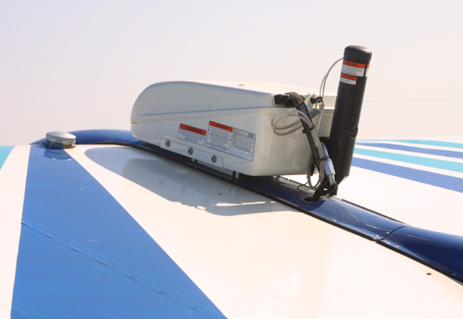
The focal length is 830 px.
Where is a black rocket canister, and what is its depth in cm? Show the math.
Position in the image: (347, 108)
Endpoints: (337, 184), (357, 45)
Size in the image = sqrt((357 - 337)**2 + (184 - 45)**2) = 140 px
Actual size ~ 35.8 cm
Depth = focal length * actual size / size in the image = 830 * 35.8 / 140 = 212.2 cm
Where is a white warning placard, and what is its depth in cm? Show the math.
Position in the image: (231, 140)
Endpoints: (208, 132), (253, 149)
Size in the image = sqrt((253 - 208)**2 + (149 - 132)**2) = 48 px
Actual size ~ 12.8 cm
Depth = focal length * actual size / size in the image = 830 * 12.8 / 48 = 221.3 cm
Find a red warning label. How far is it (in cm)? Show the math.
Position in the image: (192, 134)
Endpoints: (179, 129), (205, 139)
Size in the image = sqrt((205 - 179)**2 + (139 - 129)**2) = 28 px
Actual size ~ 7.7 cm
Depth = focal length * actual size / size in the image = 830 * 7.7 / 28 = 228.2 cm
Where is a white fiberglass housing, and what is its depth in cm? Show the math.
Position in the image: (226, 124)
Endpoints: (132, 110), (327, 136)
Size in the image = sqrt((327 - 132)**2 + (136 - 110)**2) = 197 px
Actual size ~ 52.1 cm
Depth = focal length * actual size / size in the image = 830 * 52.1 / 197 = 219.5 cm
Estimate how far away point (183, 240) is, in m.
1.815
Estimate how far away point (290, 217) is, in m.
2.026
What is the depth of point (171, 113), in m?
2.323
